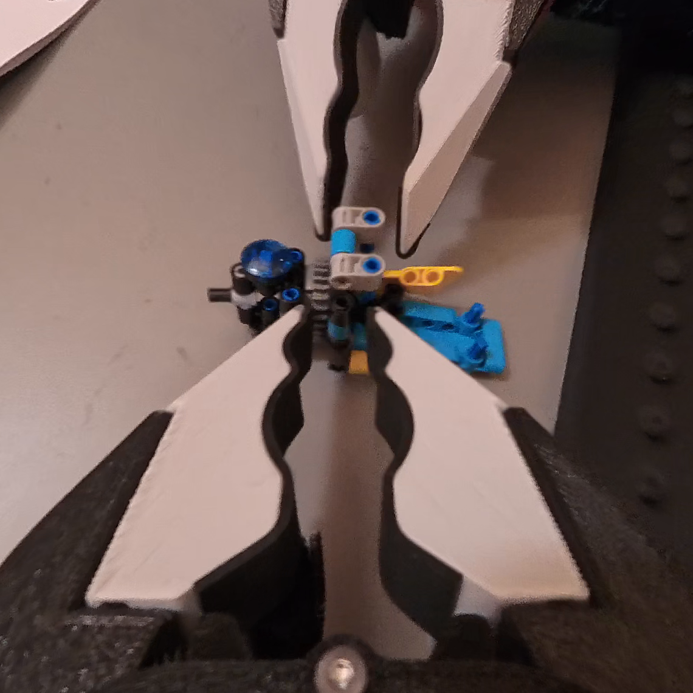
For the spot at (x=460, y=244) and the spot at (x=534, y=597), whose distance to the camera is larger?

spot at (x=460, y=244)

Estimate depth: the spot at (x=312, y=583). Give it in mm.

152

Identify whichever of the spot at (x=308, y=472) and the spot at (x=160, y=194) lies farther from the camera.

spot at (x=160, y=194)

The spot at (x=46, y=501) is how far from the camera, in mm?

154

How far into the scene is the spot at (x=328, y=37), counting from the camera, in mm?

155

Length of the straight line joining the spot at (x=312, y=583) and the spot at (x=46, y=501), in mm?

88

